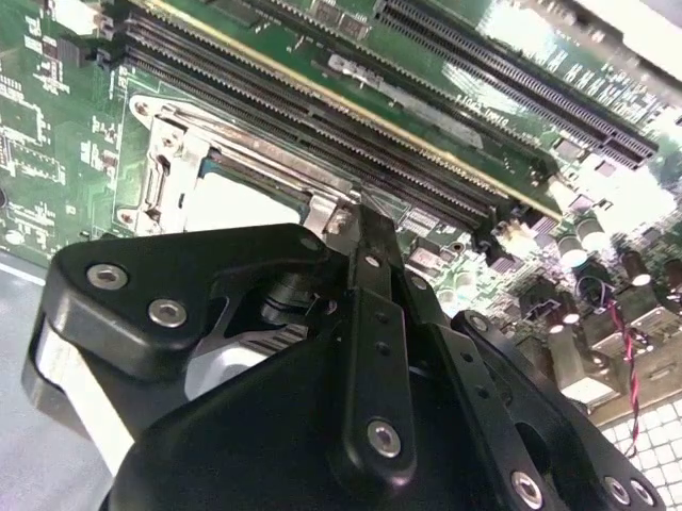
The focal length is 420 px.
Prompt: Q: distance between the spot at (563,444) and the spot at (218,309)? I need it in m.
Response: Straight line: 0.079 metres.

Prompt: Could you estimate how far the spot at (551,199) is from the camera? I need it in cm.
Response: 11.9 centimetres.

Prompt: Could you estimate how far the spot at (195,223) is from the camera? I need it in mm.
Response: About 172 millimetres from the camera.

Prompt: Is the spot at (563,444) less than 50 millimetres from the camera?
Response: no

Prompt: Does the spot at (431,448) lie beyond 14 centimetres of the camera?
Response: no

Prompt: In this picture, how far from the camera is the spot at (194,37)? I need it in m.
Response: The camera is 0.129 metres from the spot at (194,37).

